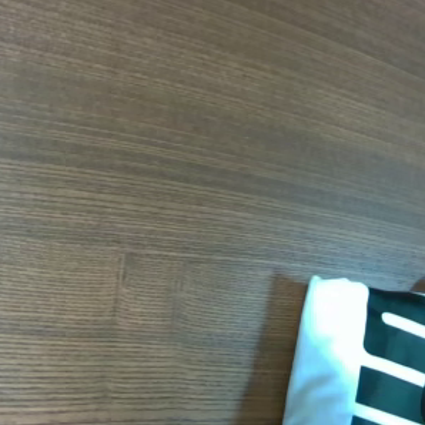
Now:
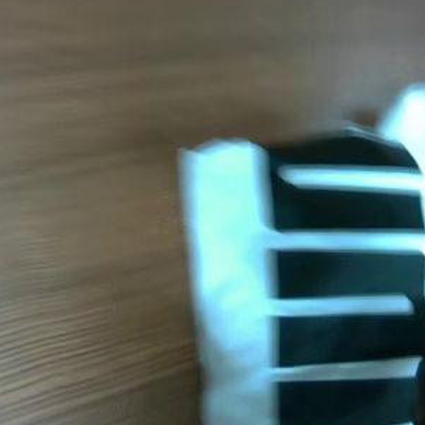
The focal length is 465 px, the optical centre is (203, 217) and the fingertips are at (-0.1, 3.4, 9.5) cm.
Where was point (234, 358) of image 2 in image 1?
out of view
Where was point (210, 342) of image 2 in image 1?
[297, 421]
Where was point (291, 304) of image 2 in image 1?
[368, 410]
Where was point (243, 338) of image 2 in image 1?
out of view
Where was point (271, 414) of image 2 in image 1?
out of view
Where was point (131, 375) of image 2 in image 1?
out of view
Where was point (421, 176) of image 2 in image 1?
out of view
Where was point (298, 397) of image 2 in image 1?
out of view
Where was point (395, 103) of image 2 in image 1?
out of view
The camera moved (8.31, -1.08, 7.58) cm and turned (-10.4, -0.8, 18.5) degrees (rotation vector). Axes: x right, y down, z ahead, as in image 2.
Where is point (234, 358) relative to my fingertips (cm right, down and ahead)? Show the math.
Match in image 1: out of view, so can't triangulate
Estimated depth ≈ 20.4 cm
Right of the camera = (x - centre x) * depth / focal length = (234 - 203) * 20.4 / 465 = 1.4 cm
Down from the camera = (y - centre y) * depth / focal length = (358 - 217) * 20.4 / 465 = 6.2 cm
From the fingertips = (right, down, depth) - fingertips = (1.4, 6.2, 20.4) - (-0.1, 3.4, 9.5) = (1.5, 2.8, 10.9) cm
Between the fingers? no
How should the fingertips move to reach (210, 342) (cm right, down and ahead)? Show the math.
Match in image 1: (297, 421)
Lens distortion: small
Without the rotation = (297, 421) rotated by (10.4, 0.8, -18.5) degrees = (342, 290)
Parallax in x = 342 - 210 = 132 px
Pixels from centre = 342 - 203 = 139 px
Depth = (focal length * move right - pixels from centre * move ahead) / parallax = (465 * 8.31 - 139 * 7.58) / 132 = (3864.15 - 1053.62) / 132 = 2810.53 / 132 = 21.3 cm
Right of the camera = (x - centre x) * depth / focal length = (210 - 203) * 21.3 / 465 = 0.3 cm
Down from the camera = (y - centre y) * depth / focal length = (342 - 217) * 21.3 / 465 = 5.7 cm
From the fingertips = (right, down, depth) - fingertips = (0.3, 5.7, 21.3) - (-0.1, 3.4, 9.5) = (0.4, 2.3, 11.8) cm
Between the fingers? no
